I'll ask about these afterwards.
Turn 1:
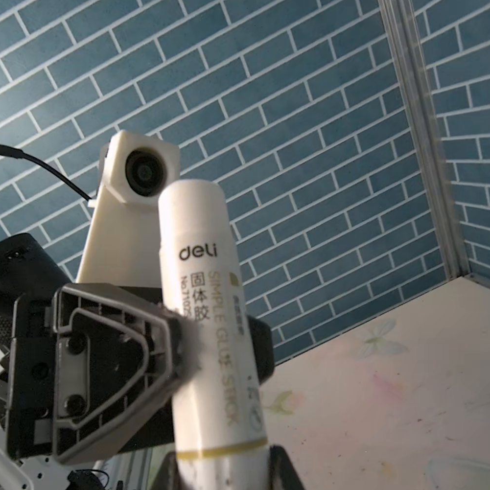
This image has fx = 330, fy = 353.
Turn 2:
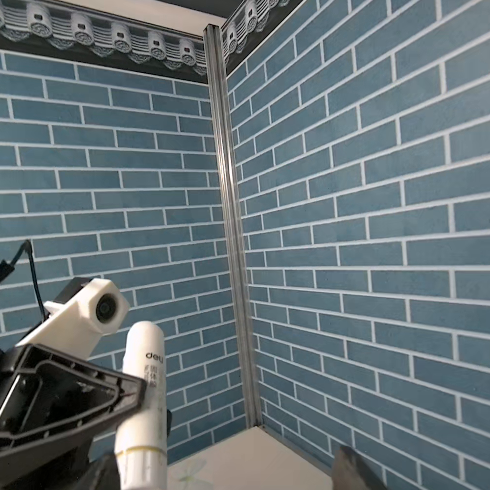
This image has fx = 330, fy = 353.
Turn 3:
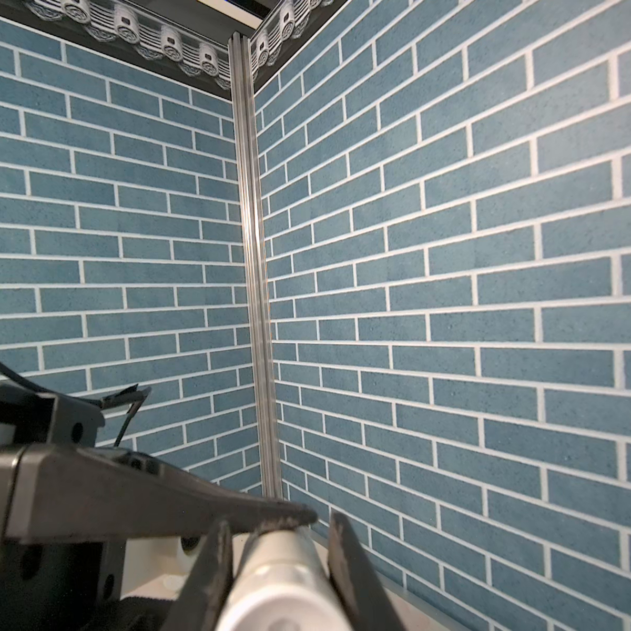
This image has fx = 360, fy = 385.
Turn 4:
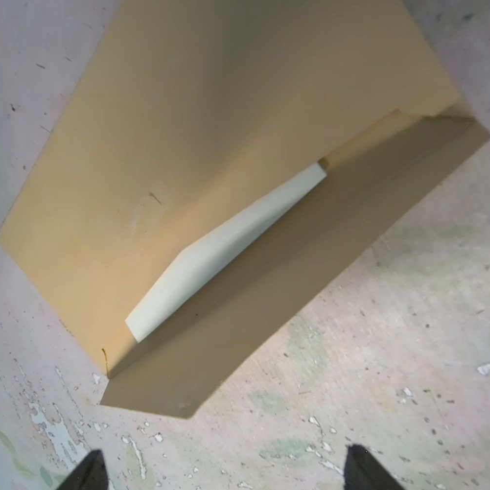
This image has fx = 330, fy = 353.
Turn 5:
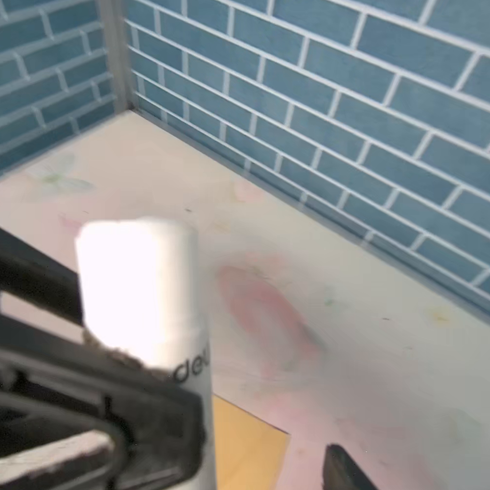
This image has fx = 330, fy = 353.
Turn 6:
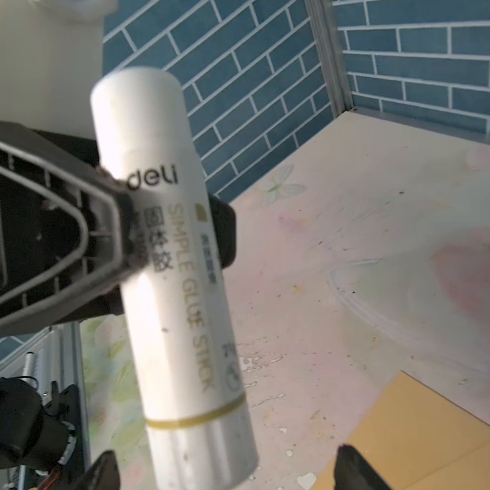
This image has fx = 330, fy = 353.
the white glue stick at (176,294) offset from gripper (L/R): Left: 0.009 m
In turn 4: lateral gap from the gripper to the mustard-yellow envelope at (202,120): Left: 0.006 m
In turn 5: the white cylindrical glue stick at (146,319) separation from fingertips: 0.057 m
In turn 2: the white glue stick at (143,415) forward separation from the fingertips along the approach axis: 0.056 m
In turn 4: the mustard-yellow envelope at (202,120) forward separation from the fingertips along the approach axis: 0.082 m
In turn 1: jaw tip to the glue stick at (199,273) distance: 0.051 m
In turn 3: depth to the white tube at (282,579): 0.067 m
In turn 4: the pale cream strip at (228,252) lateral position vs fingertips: Right: 0.005 m
